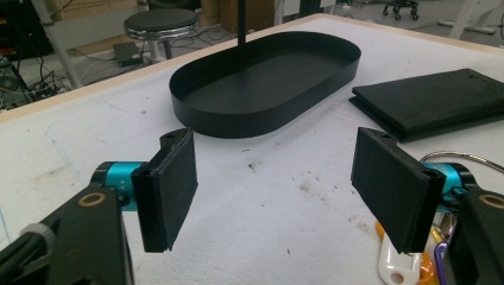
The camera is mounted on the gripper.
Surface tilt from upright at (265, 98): 89°
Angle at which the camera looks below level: 39°
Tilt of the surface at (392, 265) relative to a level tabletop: 2°
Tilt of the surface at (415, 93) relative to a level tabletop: 2°
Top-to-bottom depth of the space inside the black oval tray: 1.2 inches
